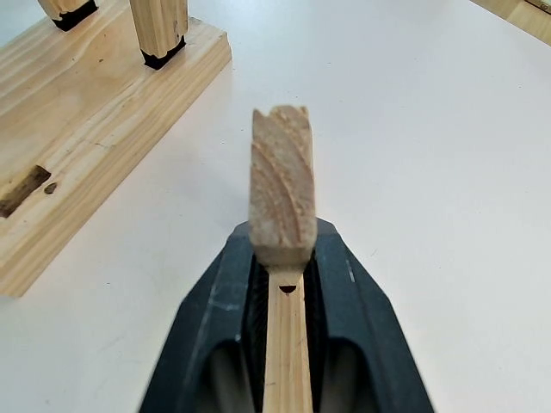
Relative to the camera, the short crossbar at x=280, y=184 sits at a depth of 6.3 cm.
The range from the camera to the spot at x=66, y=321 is 13.8 cm.
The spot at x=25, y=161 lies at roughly 14.2 cm from the camera.
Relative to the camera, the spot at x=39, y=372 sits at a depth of 12.9 cm.
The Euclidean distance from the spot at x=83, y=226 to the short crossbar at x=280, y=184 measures 15.0 cm.
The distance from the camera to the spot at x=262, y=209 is 6.2 cm.
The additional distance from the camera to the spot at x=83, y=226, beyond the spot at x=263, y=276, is 8.6 cm.
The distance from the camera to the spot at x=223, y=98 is 20.0 cm.
